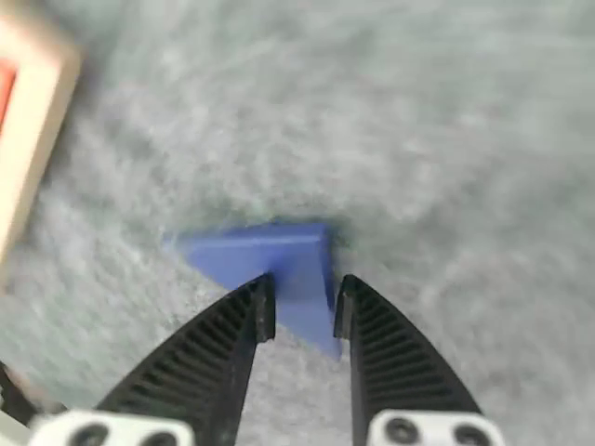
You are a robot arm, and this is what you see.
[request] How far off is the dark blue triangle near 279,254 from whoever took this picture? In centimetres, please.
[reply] 12.2
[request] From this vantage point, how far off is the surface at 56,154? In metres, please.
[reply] 0.127
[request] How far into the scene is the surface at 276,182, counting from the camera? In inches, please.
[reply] 4.6
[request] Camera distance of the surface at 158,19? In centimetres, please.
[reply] 9.9
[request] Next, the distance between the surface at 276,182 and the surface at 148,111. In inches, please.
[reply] 1.5
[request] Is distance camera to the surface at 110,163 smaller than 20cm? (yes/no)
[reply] yes
